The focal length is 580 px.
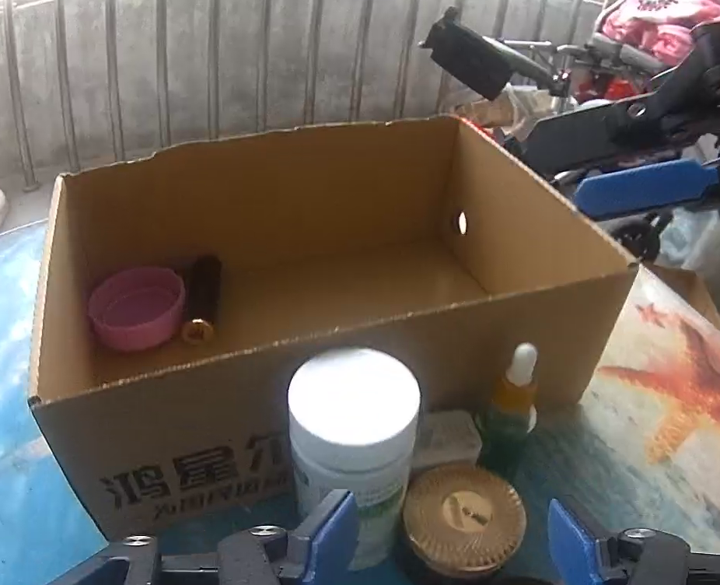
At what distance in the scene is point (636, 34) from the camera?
45.75 inches

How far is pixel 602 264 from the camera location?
11.11 inches

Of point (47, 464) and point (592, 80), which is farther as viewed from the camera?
point (592, 80)

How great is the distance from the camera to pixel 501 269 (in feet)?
1.237

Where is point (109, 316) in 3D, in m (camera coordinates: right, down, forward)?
(-0.165, 0.011, 0.355)

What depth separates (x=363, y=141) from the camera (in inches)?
14.92

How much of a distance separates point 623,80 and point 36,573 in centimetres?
159.0

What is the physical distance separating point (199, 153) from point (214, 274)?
0.080 m

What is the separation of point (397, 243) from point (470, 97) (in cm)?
153.7

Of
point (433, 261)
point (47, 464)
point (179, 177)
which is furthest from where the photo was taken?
point (433, 261)

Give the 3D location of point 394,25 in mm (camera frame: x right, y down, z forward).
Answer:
(77, -820, 1653)

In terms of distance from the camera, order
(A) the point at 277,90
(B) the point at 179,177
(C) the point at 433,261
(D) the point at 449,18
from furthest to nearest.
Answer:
(A) the point at 277,90 → (D) the point at 449,18 → (C) the point at 433,261 → (B) the point at 179,177

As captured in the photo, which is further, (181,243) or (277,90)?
(277,90)

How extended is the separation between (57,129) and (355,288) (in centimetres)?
147.2

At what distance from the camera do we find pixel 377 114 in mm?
1824

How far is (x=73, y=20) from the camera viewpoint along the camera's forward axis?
131.9 cm

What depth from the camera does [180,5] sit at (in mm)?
1410

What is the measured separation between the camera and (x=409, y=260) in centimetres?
42.8

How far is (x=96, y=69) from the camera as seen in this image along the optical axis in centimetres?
142.7

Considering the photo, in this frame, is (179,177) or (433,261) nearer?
(179,177)

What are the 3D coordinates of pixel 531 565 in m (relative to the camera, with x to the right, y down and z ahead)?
(0.081, 0.134, 0.253)

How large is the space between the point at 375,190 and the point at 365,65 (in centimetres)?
144.8

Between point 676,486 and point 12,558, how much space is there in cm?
36.6
